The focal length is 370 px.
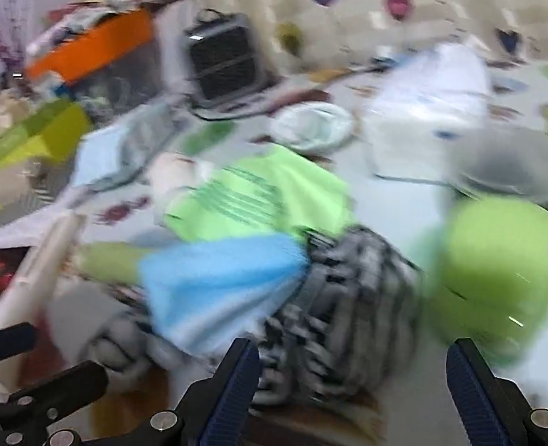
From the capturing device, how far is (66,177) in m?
0.549

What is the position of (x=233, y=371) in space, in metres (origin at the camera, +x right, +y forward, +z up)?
(-0.012, 0.095, -0.040)

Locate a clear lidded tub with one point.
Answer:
[509,161]

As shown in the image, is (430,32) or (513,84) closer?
(513,84)

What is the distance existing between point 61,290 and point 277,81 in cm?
44.2

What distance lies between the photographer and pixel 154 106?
477mm

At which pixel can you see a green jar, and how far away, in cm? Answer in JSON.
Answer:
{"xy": [497, 270], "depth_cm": 11.1}

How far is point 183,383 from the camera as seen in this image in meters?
0.191

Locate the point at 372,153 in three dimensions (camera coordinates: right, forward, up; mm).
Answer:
(70, 261, 51)

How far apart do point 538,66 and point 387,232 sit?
39.3cm

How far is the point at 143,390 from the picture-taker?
0.195 meters

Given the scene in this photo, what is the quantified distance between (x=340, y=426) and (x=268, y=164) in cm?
17.1

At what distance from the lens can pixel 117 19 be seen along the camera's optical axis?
0.604m

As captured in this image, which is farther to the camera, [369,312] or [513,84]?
[513,84]

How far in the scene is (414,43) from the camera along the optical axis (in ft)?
1.767

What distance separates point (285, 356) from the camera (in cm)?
16.3

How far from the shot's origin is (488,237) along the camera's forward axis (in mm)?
123

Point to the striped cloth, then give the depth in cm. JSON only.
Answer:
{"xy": [352, 306], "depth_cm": 15.4}

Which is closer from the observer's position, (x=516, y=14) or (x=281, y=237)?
(x=281, y=237)

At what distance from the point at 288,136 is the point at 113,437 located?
26.7 centimetres

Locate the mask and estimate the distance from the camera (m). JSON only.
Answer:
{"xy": [226, 288], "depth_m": 0.170}
